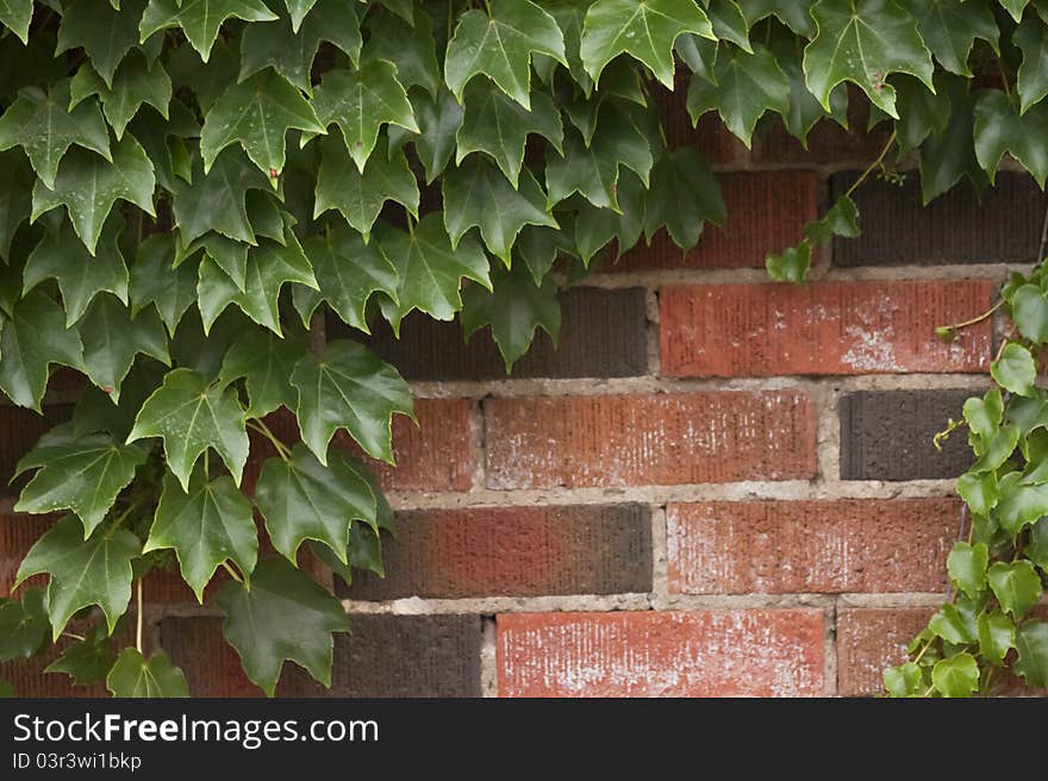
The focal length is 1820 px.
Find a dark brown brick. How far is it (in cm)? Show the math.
Position in the image: (575, 354)
Endpoints: (332, 337), (644, 335)
Span in pixels = √((644 - 332)² + (337 - 335)²) = 312 px
Physical span ≈ 19.1 cm
Depth = focal length × physical span / span in pixels = 1820 × 19.1 / 312 = 111.4 cm
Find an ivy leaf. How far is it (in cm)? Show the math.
Position in the image: (281, 623)
Endpoints: (231, 582), (330, 662)
Span in pixels = √((330 - 231)² + (662 - 582)²) = 127 px
Physical span ≈ 7.6 cm
Depth = focal length × physical span / span in pixels = 1820 × 7.6 / 127 = 108.9 cm
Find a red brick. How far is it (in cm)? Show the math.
Position in the image: (823, 327)
Endpoints: (661, 332), (990, 325)
Span in pixels = √((990 - 661)² + (332 - 325)²) = 329 px
Physical span ≈ 20.0 cm
Depth = focal length × physical span / span in pixels = 1820 × 20.0 / 329 = 110.6 cm
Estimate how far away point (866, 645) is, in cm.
112.4
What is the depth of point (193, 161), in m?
1.013
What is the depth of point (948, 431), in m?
1.095
